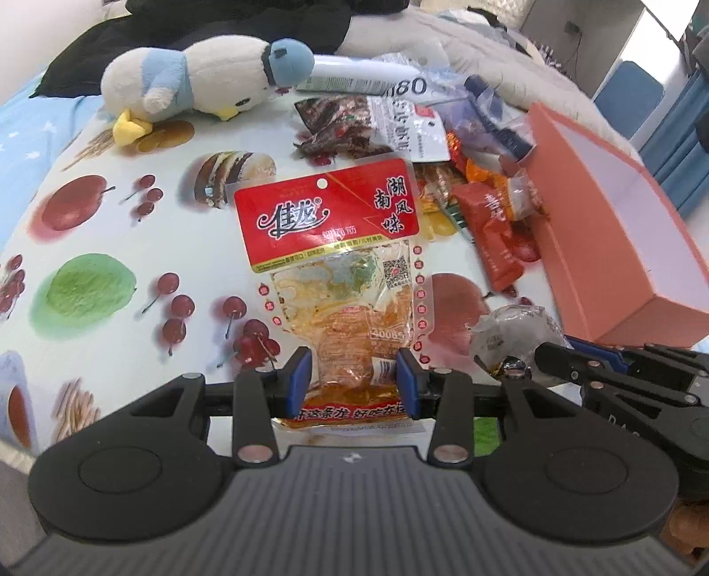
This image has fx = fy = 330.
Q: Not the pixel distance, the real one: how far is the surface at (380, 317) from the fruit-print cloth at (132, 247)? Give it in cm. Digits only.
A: 22.4
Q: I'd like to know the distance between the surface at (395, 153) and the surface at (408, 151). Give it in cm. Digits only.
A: 1.7
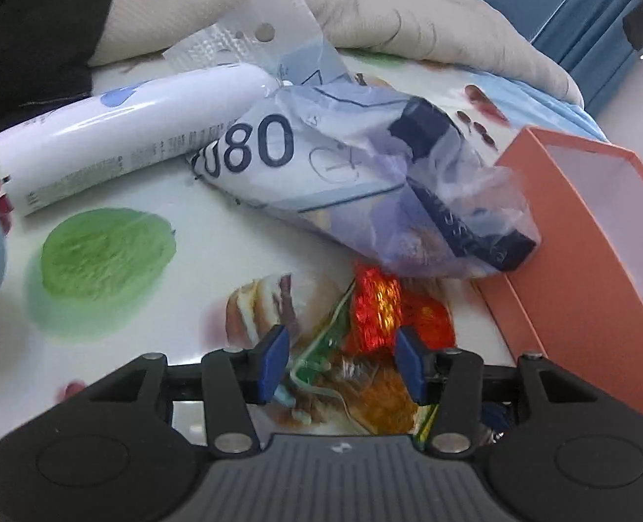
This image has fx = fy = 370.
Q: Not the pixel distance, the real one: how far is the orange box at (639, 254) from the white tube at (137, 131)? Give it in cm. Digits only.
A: 57.8
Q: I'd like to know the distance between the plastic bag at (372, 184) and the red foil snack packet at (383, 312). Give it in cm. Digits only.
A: 7.0
